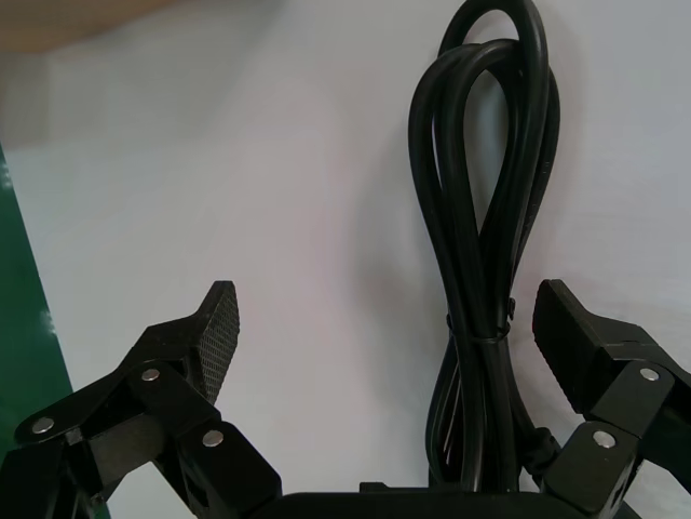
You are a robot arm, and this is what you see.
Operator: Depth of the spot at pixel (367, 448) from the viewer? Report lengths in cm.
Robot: About 22.6cm.
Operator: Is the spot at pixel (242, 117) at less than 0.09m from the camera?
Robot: No.
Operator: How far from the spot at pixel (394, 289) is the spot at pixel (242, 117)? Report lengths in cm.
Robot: About 9.9cm.
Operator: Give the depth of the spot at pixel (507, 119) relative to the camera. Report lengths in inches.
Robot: About 6.1in.
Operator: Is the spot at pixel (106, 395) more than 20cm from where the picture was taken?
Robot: No.
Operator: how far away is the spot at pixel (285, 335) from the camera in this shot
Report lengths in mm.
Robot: About 228mm.
